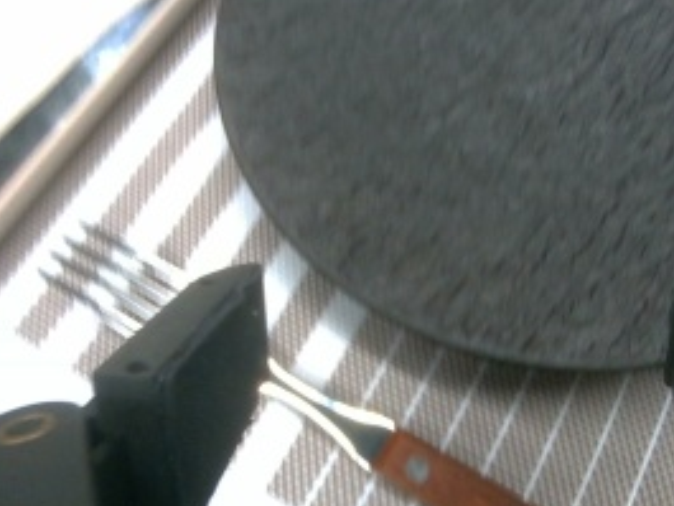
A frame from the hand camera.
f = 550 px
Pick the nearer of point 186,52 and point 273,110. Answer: Point 273,110
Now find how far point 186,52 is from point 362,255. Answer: Approx. 103 mm
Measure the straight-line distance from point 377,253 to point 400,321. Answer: Approx. 21 mm
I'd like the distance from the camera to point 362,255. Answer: Approx. 145 mm
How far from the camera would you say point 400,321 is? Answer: Approx. 135 mm
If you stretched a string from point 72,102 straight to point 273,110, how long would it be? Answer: Approx. 79 mm
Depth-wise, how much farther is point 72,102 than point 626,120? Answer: Approx. 38 mm
